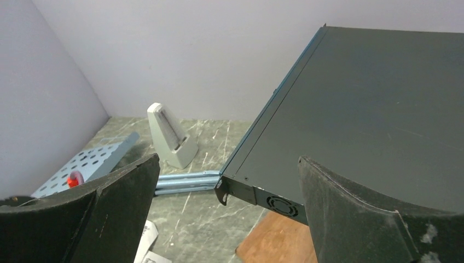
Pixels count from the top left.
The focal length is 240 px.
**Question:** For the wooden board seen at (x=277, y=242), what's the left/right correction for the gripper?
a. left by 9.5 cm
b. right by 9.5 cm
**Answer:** b

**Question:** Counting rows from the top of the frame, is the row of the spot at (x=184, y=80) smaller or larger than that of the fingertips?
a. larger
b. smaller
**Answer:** b

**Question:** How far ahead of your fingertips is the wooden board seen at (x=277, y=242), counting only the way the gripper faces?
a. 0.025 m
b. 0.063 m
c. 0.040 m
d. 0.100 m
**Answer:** b

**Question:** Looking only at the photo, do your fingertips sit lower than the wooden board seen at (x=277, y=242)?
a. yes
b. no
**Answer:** b

